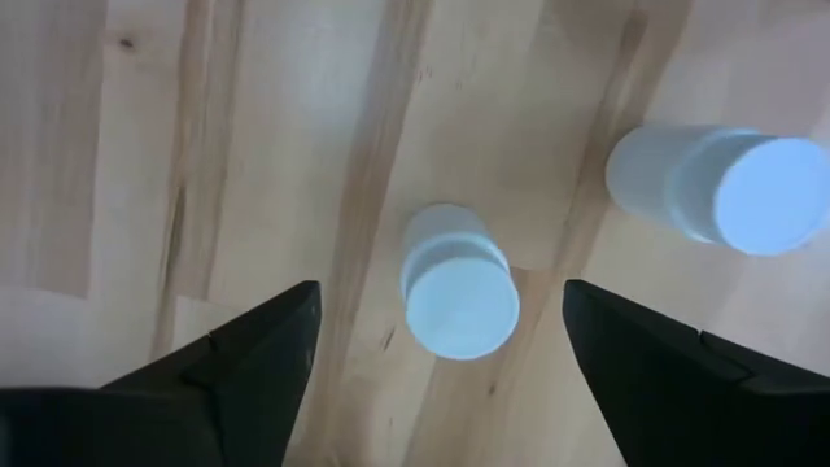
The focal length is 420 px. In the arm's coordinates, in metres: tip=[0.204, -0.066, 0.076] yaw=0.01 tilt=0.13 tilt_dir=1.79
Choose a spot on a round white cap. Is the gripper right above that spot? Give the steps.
Round white cap: pixel (773, 188)
Where the gripper would land: (447, 279)
Error right in the image ≈ 0.092 m
Error up in the image ≈ 0.029 m
Image right, in the arm's axes = (cos(yaw), sin(yaw)) = (cos(0.01), sin(0.01)) = (1.000, 0.010)
Image up, in the arm's axes = (-sin(yaw), cos(yaw)) = (-0.010, 1.000)
Move = error right × image right + error up × image up = 0.092 × (1.000, 0.010) + 0.029 × (-0.010, 1.000) = (0.092, 0.030) m
New position = tip + move = (0.204, -0.066) + (0.092, 0.030) = (0.296, -0.036) m
Distance to move = √(0.092² + 0.030²) = 0.097 m
Lined up (within 0.02 m)? 0.097 ≥ 0.02, so no
